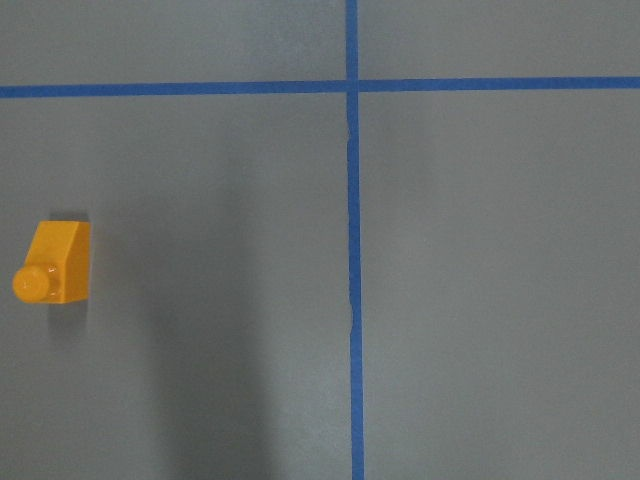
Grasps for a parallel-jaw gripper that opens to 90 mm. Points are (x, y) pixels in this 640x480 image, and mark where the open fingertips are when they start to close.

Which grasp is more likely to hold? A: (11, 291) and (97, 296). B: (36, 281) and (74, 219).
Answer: A

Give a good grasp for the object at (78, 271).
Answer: [[18, 266], [89, 266]]

